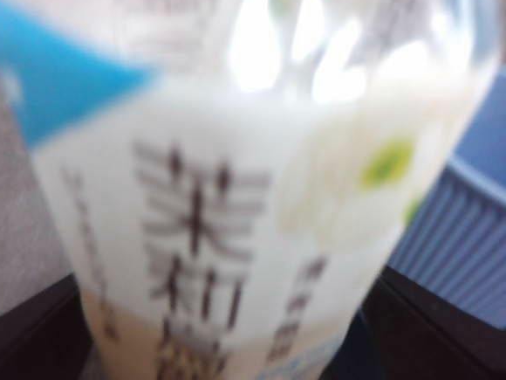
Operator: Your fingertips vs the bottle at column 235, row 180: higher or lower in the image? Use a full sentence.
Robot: The fingertips are lower in the image.
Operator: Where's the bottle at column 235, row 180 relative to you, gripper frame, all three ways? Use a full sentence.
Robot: The displacement from the fingertips to the bottle at column 235, row 180 in the end-effector frame is 0.0 cm to the left, 3.3 cm up and 0.9 cm back.
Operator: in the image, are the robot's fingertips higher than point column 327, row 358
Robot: Yes.
